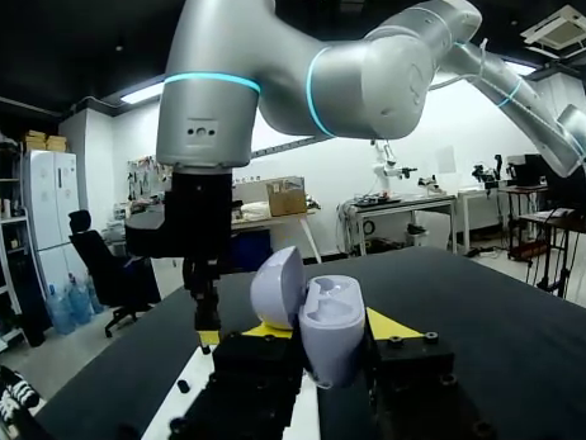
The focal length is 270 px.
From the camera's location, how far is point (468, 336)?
0.244 meters

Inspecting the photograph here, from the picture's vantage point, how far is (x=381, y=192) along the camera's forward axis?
283.8cm

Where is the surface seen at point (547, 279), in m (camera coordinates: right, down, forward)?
(1.018, 0.266, 0.702)

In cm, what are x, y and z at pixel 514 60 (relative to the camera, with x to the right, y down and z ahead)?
(287.2, -218.3, 217.2)

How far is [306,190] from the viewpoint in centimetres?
307.4

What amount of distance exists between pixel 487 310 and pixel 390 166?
2.482m

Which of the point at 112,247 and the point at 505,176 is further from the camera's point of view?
the point at 112,247

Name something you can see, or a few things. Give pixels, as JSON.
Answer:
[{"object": "open lavender plastic earbud case", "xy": [319, 315]}]

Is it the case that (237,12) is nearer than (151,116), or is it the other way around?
(237,12)

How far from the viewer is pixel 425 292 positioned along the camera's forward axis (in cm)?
39.6

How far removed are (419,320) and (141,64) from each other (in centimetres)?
394.9

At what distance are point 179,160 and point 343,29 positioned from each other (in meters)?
3.318

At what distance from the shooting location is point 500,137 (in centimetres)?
278.8

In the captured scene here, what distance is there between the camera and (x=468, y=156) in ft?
9.377

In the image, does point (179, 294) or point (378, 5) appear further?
point (378, 5)

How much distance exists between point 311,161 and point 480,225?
2.413 meters

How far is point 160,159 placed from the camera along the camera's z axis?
0.215 metres

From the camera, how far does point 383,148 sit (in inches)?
109.94
